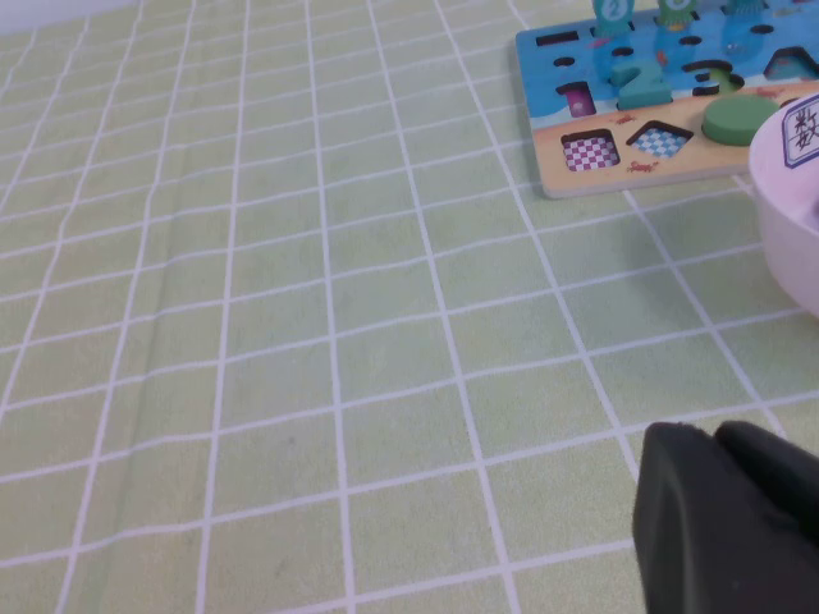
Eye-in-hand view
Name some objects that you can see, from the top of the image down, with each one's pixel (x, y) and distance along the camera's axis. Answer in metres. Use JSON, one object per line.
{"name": "green puzzle piece", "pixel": [640, 83], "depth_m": 0.416}
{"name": "green puzzle piece", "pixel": [732, 119], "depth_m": 0.375}
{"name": "wooden puzzle board", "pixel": [582, 143], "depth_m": 0.400}
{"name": "white round container", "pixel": [783, 159], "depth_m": 0.315}

